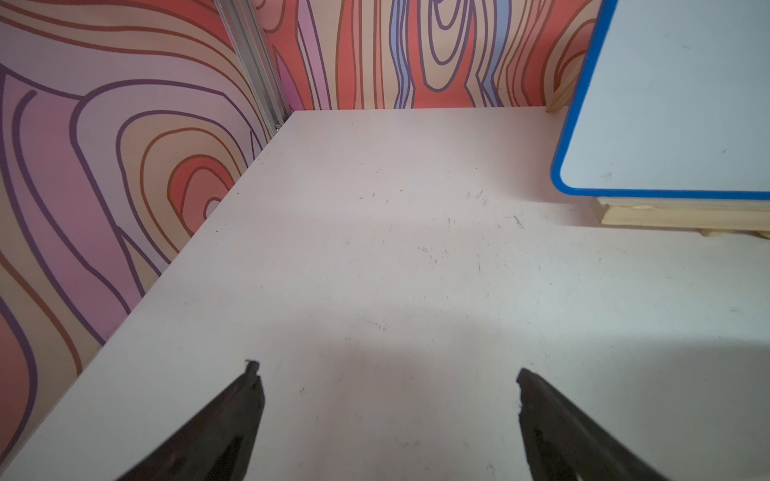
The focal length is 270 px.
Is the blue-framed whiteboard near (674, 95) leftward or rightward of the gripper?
right
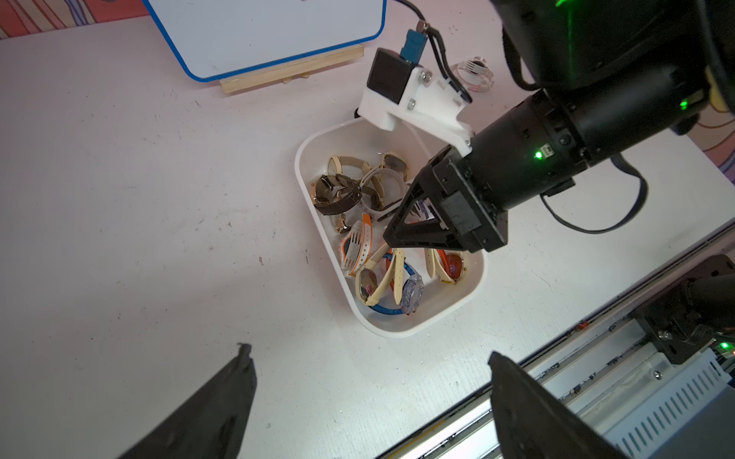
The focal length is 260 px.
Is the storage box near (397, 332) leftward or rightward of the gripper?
right
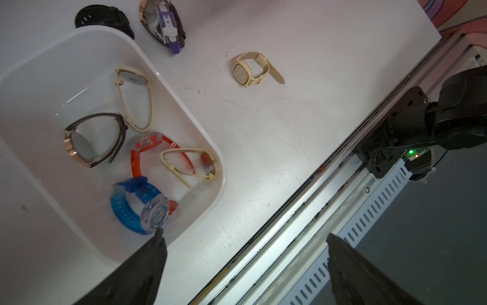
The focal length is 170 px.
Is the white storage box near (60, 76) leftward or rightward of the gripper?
left
